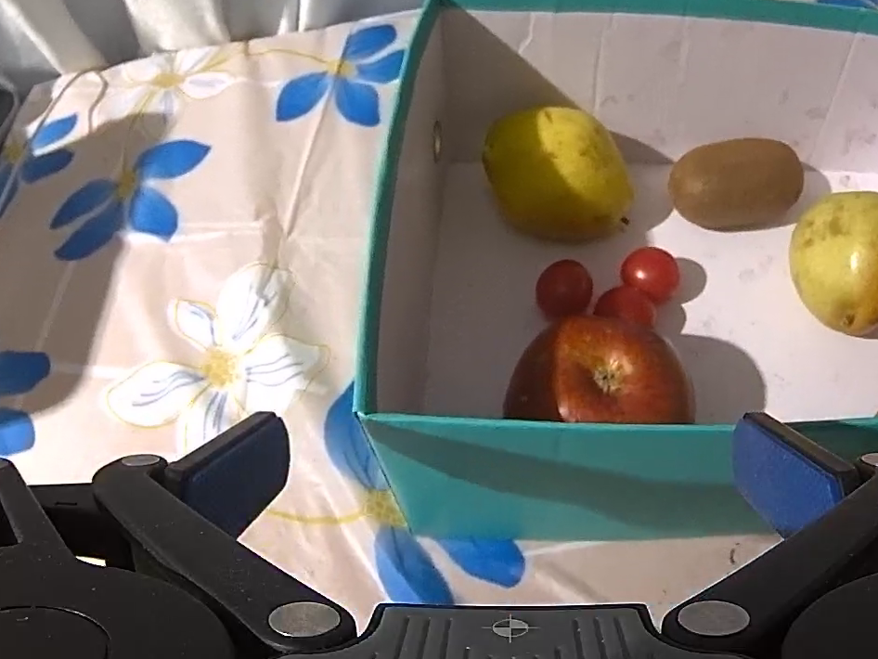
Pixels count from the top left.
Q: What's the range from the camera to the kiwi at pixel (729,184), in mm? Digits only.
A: 321
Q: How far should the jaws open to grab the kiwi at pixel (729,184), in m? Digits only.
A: 0.045
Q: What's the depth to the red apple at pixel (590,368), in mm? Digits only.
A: 233
